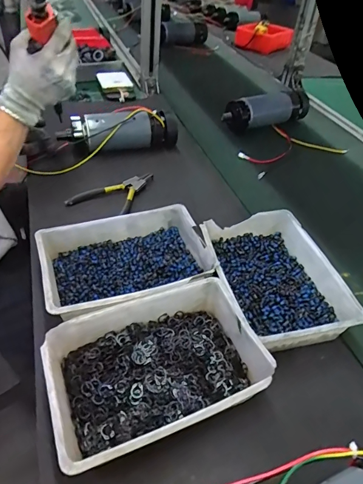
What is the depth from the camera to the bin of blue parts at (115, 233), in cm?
47.2
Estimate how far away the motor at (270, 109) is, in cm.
89.1
